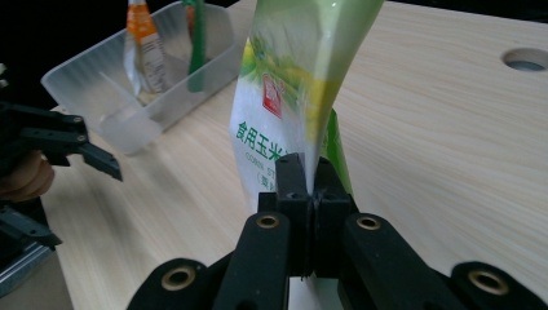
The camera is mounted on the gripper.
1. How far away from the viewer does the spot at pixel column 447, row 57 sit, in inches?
14.0 inches
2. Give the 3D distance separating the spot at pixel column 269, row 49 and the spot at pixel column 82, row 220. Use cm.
31.2 centimetres
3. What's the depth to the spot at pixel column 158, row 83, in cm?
36.4 centimetres
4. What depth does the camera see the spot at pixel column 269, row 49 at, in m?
0.127 metres
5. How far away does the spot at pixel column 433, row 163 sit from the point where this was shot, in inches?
10.3 inches
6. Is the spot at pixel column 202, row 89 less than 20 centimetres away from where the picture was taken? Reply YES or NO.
NO
